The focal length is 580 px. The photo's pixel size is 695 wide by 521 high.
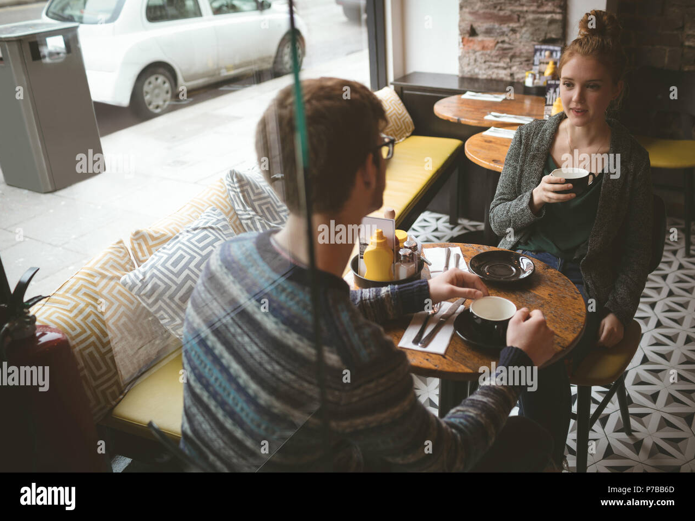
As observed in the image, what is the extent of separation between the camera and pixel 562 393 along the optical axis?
1.67 metres

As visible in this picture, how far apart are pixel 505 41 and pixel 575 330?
3.07 m

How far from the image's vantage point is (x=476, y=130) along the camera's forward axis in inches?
152

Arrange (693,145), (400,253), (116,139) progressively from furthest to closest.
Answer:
(693,145) → (400,253) → (116,139)

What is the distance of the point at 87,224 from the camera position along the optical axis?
1678mm

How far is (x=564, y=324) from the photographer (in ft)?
4.74

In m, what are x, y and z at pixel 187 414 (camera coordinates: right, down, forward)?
(-0.20, 0.19, 0.72)

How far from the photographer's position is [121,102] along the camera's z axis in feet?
3.94

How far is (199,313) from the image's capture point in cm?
74

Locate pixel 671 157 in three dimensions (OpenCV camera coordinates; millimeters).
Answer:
(1825, -579, 3286)

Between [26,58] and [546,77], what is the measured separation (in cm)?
329

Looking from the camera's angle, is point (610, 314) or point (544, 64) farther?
point (544, 64)

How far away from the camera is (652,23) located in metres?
3.60

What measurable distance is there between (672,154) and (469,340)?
2643 millimetres

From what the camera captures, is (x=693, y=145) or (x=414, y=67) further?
(x=414, y=67)

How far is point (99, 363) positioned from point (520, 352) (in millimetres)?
781

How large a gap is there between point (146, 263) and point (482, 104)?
107 inches

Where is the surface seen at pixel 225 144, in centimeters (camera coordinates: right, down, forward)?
(-20, -19, 94)

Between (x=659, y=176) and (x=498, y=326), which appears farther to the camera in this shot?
(x=659, y=176)

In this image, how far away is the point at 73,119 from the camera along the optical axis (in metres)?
1.26

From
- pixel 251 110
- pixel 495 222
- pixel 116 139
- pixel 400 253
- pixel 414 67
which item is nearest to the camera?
pixel 251 110

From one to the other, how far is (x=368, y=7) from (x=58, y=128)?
10.3ft

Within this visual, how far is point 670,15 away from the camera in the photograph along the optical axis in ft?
11.6
